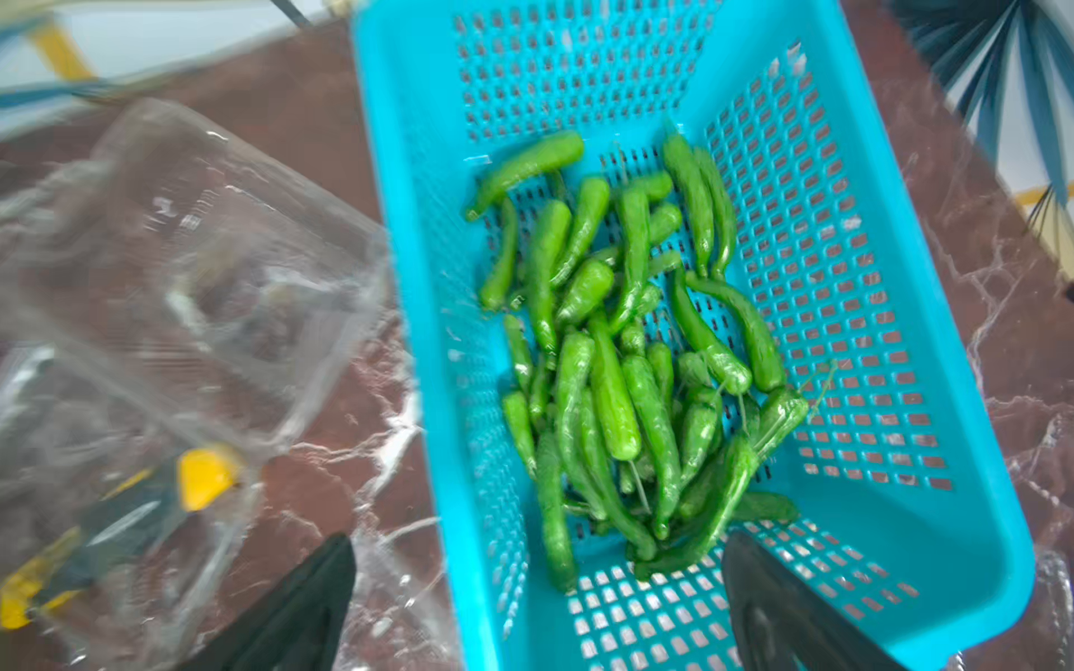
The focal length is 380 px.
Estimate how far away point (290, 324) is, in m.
0.259
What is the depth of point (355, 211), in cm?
27.6
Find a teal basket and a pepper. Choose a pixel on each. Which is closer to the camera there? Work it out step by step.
Teal basket: at (908, 541), depth ≈ 20.2 cm
Pepper: at (557, 150), depth ≈ 28.2 cm
Compare the depths: 20.2 < 28.2
Answer: teal basket
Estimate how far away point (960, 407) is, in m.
0.186
